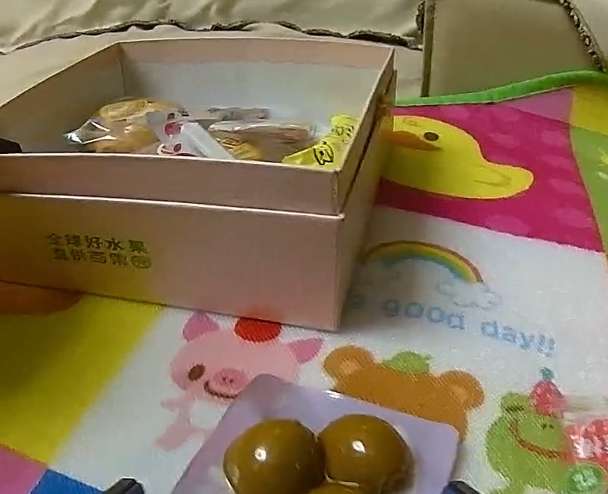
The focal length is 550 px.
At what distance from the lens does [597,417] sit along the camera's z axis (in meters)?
0.17

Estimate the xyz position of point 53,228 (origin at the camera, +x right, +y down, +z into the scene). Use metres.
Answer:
(-0.105, -0.011, 0.219)

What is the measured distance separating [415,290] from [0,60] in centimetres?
116.0

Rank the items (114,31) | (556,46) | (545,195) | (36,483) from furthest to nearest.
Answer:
(114,31), (556,46), (545,195), (36,483)

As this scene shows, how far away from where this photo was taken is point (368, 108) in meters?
0.24

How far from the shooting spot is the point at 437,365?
0.666 feet

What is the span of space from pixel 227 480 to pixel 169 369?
0.187 feet

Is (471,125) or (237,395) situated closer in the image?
(237,395)

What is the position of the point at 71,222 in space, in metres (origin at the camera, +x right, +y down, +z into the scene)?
(-0.095, -0.013, 0.215)

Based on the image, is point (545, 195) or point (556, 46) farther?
point (556, 46)

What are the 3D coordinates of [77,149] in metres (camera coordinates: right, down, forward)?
(-0.137, -0.064, 0.318)

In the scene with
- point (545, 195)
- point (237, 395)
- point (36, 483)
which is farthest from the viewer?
point (545, 195)

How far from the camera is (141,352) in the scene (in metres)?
0.21

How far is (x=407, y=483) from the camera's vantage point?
0.16 m

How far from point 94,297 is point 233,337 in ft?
0.24

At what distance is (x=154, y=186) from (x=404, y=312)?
113 mm

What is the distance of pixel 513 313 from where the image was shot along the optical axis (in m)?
0.23

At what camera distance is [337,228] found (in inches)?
7.50

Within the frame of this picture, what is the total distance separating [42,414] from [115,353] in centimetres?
3.9

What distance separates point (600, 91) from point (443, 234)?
255 millimetres

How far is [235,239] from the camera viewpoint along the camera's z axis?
203 millimetres

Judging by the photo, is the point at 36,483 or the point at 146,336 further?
the point at 146,336

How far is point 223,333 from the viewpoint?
21.7 centimetres
